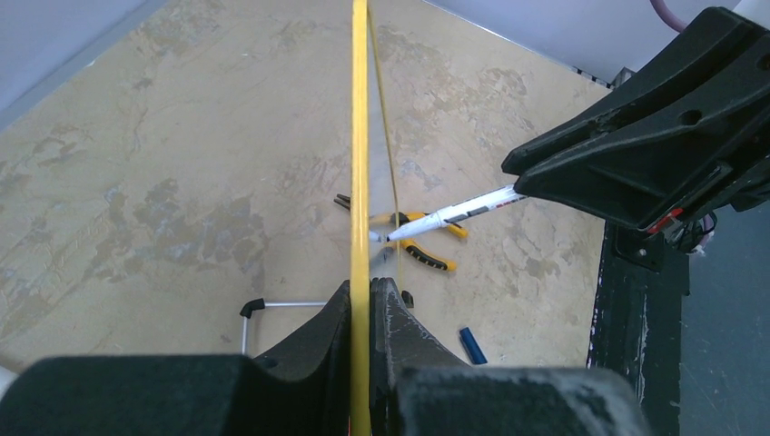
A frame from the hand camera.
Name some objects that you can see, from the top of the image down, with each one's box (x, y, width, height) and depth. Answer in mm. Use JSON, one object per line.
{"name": "yellow black pliers", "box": [333, 194, 136, 77], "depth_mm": 447}
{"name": "blue marker cap", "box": [459, 327, 29, 38], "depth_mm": 413}

